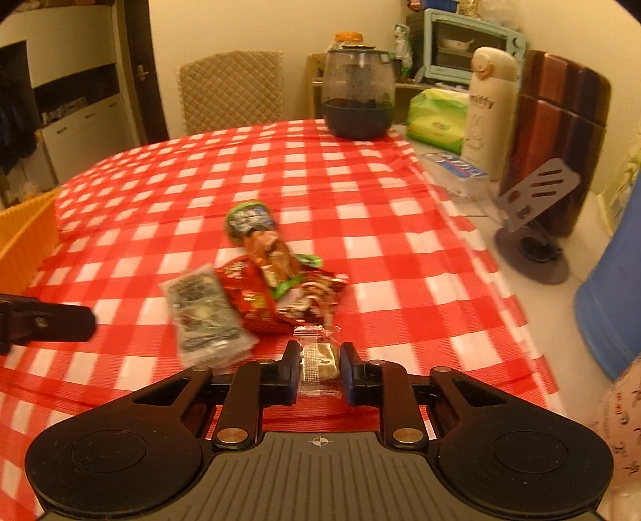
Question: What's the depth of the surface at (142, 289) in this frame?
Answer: Approximately 223 millimetres.

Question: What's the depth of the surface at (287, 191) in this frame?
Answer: Approximately 329 millimetres.

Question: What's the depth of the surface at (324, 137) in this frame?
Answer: Approximately 482 millimetres.

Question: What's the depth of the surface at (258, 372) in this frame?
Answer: Approximately 88 millimetres.

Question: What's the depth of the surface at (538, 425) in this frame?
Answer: Approximately 50 millimetres.

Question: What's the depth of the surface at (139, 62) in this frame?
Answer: Approximately 2103 millimetres.

